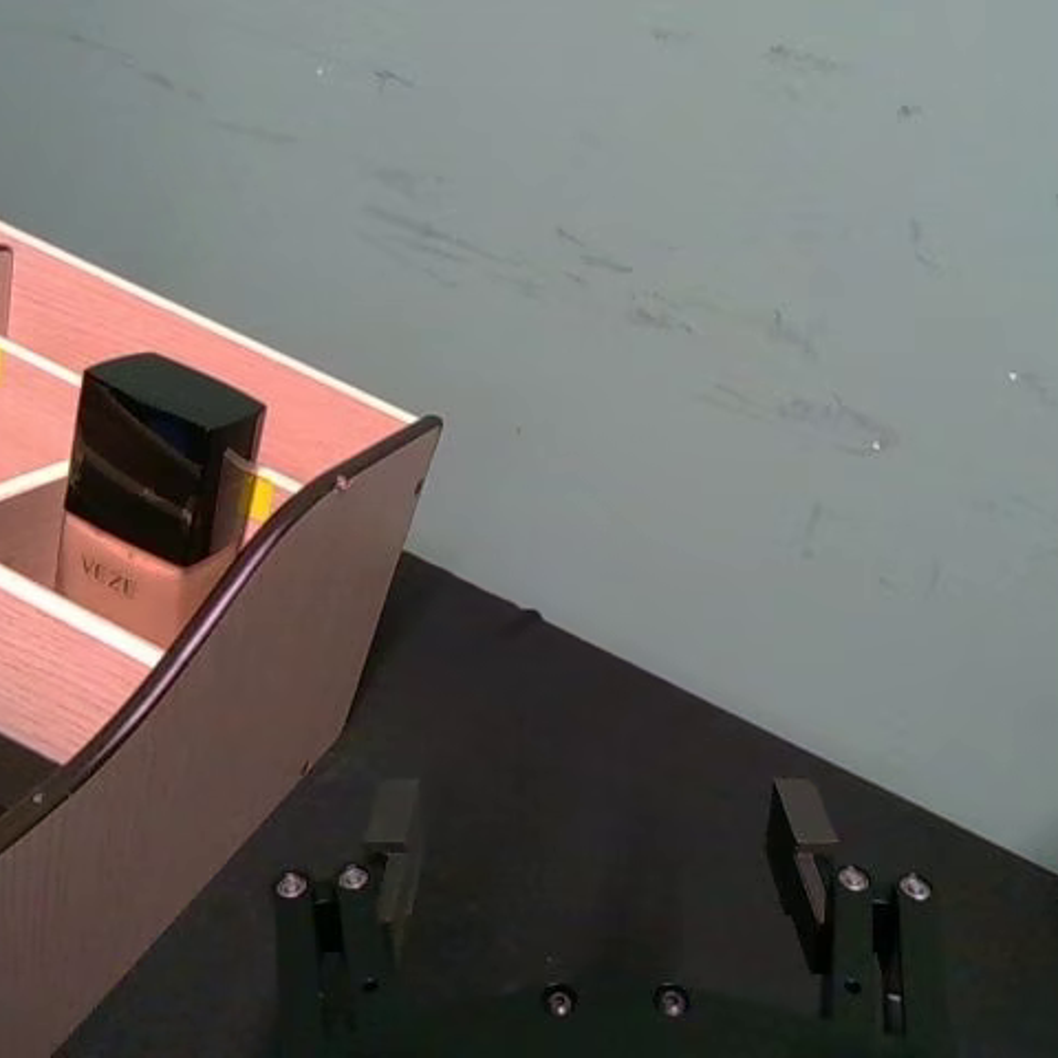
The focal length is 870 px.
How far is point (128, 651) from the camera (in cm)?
19.0
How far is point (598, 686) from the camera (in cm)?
42.4
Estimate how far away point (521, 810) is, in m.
0.336
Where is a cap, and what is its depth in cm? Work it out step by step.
Position in the image: (168, 435)
Opposite edges: (146, 549), (179, 365)
Size in pixels = √((179 − 146)² + (549 − 365)²) = 187 px
Real size ≈ 4.8 cm
Depth = focal length × real size / size in pixels = 870 × 4.8 / 187 = 22.3 cm
